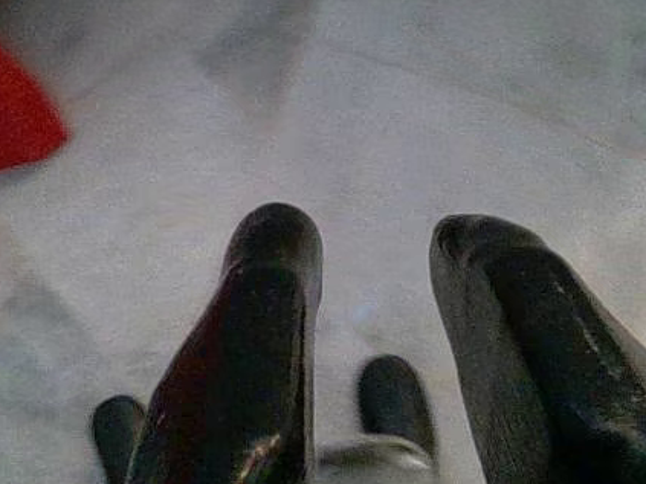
Of the two, the point at [353, 252] and the point at [266, 347], the farther is the point at [353, 252].
The distance separating the point at [622, 356] and the point at [423, 11] is roughly 63.3 cm.
Taking depth into account, the point at [266, 347] and the point at [307, 29] are 64.5 cm apart.
The camera depth at the point at [622, 356] is 6.3 cm.
Measured from the camera, the point at [307, 29] is 66.0 cm away.
The range from the camera to the point at [184, 64] is 70.1 cm.
In camera coordinates, the point at [561, 190] has a depth of 61.9 cm.
The range from the camera to the point at [423, 11] is 63.8 cm.
